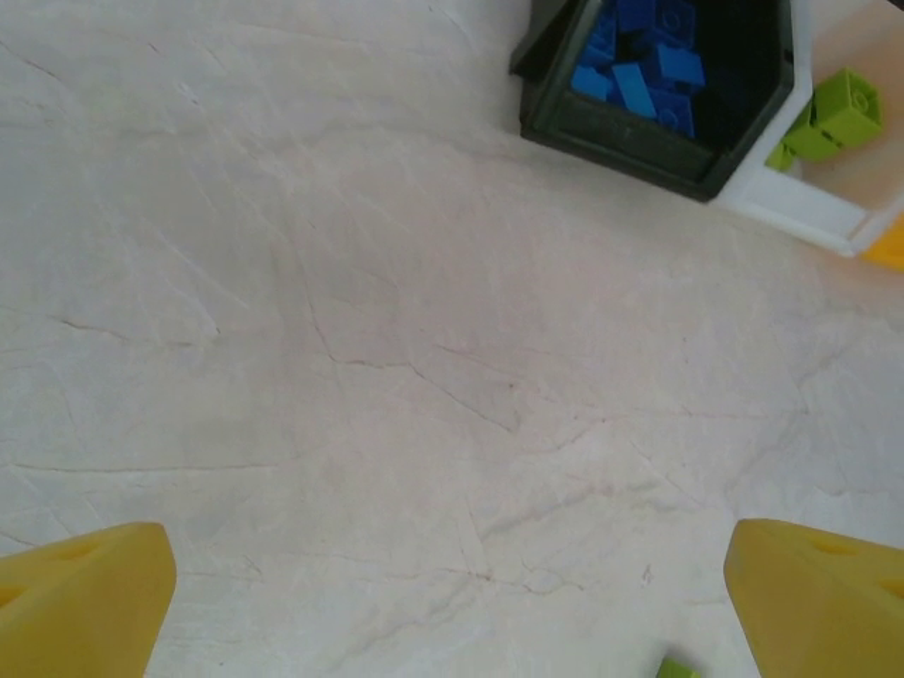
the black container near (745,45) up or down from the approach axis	Up.
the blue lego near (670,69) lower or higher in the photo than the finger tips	Higher.
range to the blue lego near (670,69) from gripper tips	12in.
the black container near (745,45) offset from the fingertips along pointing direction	10in.
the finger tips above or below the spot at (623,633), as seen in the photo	Above.
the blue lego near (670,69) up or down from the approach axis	Up.
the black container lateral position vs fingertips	6in right.
